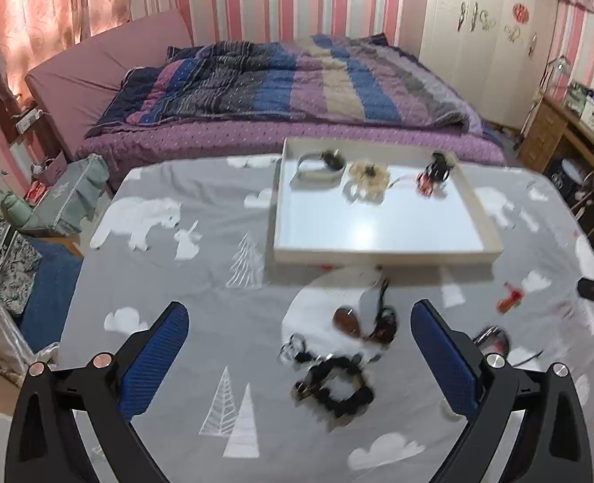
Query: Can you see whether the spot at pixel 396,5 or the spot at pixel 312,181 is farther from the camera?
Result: spot at pixel 396,5
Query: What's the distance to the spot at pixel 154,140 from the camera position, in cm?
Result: 102.5
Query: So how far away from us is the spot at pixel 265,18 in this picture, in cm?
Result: 200.0
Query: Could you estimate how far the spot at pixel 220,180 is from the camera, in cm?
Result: 42.4
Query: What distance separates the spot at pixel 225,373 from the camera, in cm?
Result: 25.3
